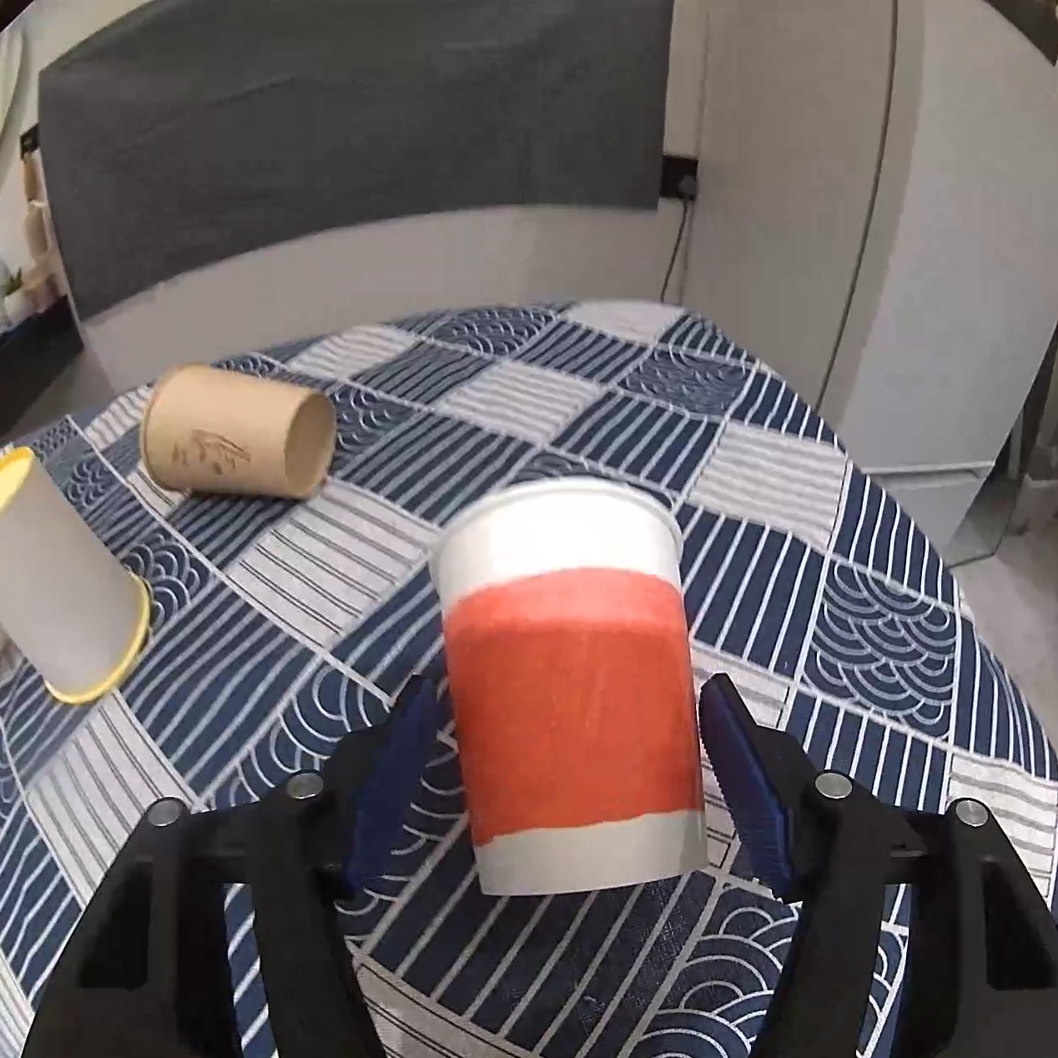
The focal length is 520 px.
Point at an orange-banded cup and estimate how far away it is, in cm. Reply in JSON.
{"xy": [566, 642], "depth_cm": 10.4}
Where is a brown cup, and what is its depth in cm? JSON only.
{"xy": [219, 430], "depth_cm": 18.8}
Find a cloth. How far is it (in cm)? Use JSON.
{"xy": [293, 616], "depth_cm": 18.2}
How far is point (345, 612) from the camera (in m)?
0.18
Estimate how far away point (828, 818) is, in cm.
6.6
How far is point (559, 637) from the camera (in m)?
0.10
